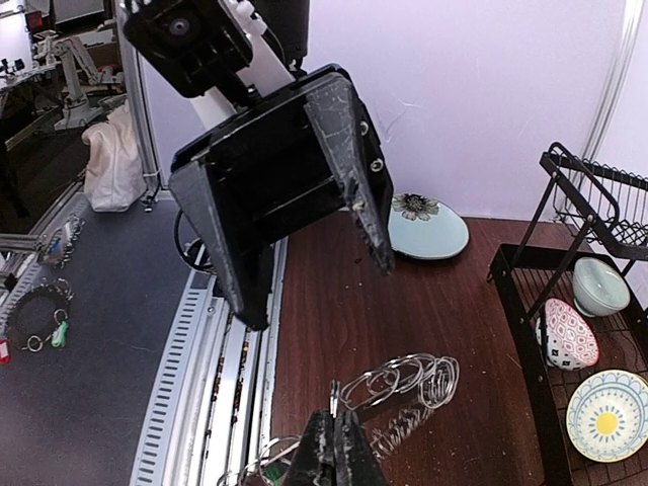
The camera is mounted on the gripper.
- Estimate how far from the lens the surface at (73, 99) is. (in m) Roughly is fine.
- approx. 0.93 m
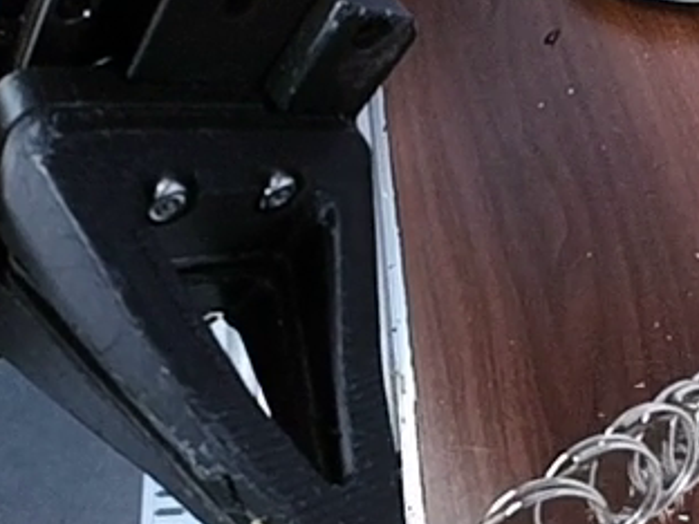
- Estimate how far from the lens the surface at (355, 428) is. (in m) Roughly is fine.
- approx. 0.11 m
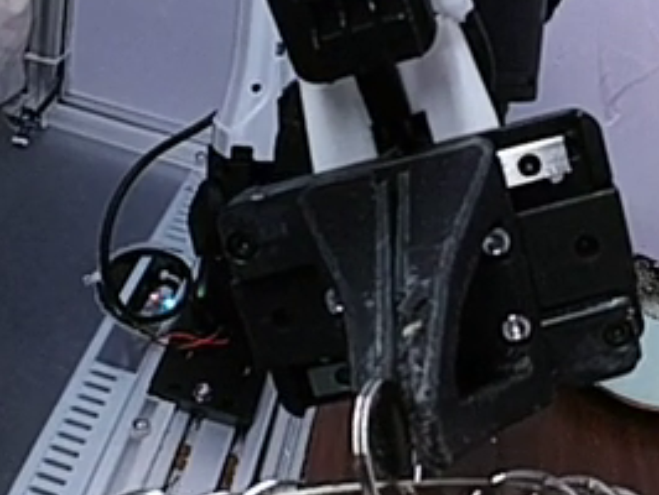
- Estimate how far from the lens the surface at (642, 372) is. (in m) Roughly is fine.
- approx. 0.63 m
